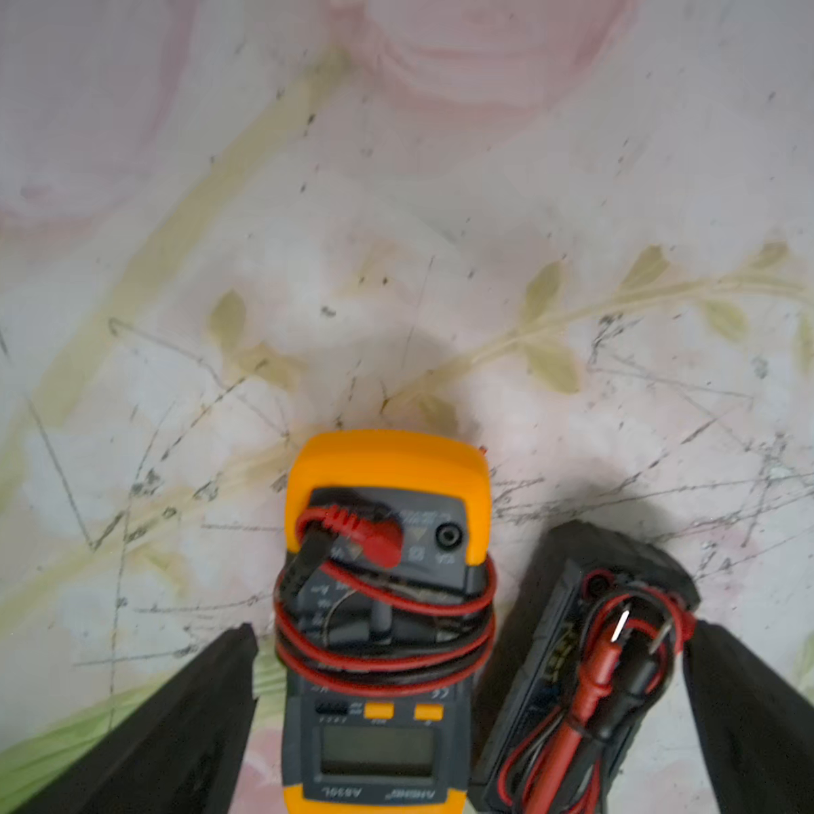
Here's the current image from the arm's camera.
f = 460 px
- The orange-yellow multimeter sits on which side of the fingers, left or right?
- Left
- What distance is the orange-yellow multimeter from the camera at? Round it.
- 14cm
